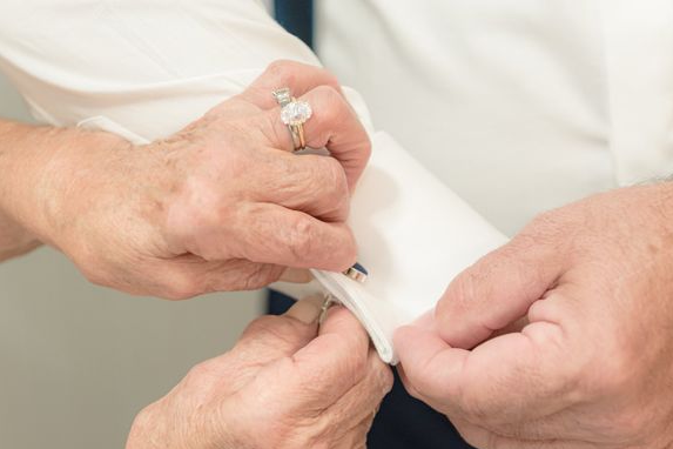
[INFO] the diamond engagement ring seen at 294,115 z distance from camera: 17.2 inches
